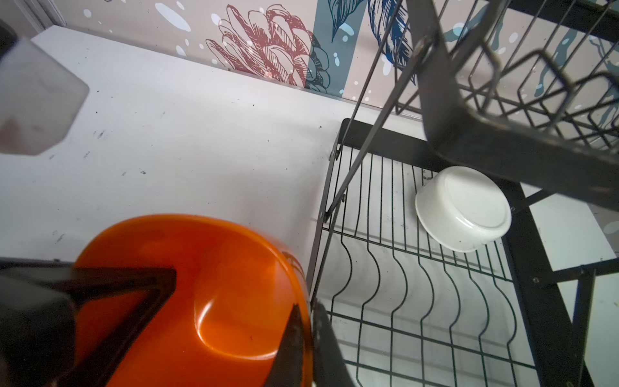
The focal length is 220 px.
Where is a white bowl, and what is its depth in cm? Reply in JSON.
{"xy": [463, 207], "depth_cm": 27.5}
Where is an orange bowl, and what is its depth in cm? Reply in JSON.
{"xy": [200, 302], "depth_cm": 15.0}
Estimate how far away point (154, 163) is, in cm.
32.0
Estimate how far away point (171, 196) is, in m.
0.301
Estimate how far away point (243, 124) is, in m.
0.385
